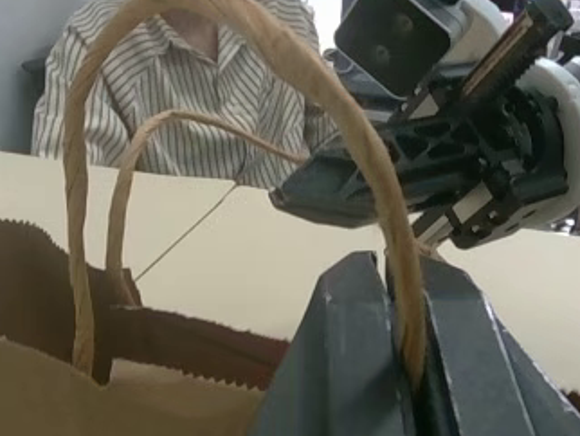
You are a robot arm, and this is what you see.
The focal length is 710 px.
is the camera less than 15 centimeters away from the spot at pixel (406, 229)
Yes.
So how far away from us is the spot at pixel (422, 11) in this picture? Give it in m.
I'd say 0.250 meters.
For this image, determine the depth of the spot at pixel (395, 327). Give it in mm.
Depth: 72 millimeters.
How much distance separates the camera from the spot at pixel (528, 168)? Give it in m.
The spot at pixel (528, 168) sits about 0.266 meters away.
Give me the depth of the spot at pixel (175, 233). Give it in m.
0.659 meters from the camera.
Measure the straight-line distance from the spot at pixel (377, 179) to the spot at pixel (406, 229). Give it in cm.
Looks like 0.7 centimeters.
